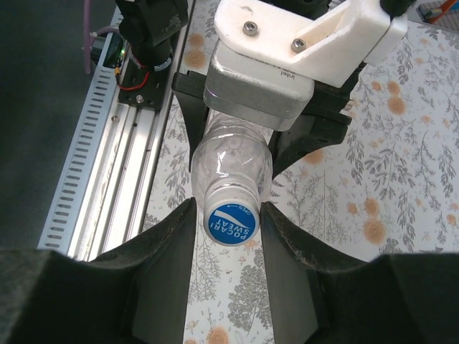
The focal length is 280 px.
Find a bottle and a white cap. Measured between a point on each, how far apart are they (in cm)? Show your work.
Bottle: at (232, 161), depth ≈ 17.4 cm
White cap: at (232, 211), depth ≈ 14.1 cm
Difference across the image ≈ 2.6 cm
Depth difference = 17.4 - 14.1 = 3.3 cm
Straight-line distance = √(difference across the image² + depth difference²) = √(2.6² + 3.3²) = 4.2 cm
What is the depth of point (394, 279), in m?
0.033
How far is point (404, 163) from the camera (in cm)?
52.8
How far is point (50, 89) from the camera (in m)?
0.451
